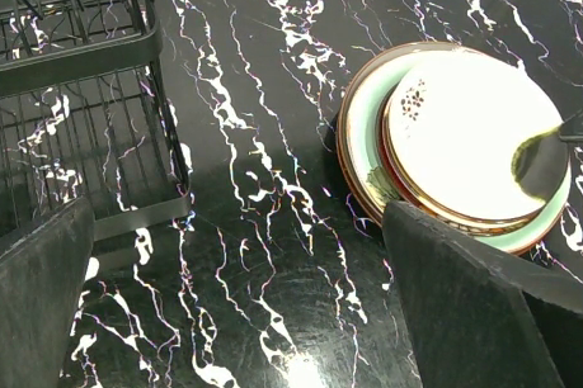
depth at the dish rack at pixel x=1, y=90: 20.3cm
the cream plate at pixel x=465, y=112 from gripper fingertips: 34.2cm
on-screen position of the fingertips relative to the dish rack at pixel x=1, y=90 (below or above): Below
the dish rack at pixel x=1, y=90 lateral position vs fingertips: Left 10.0cm
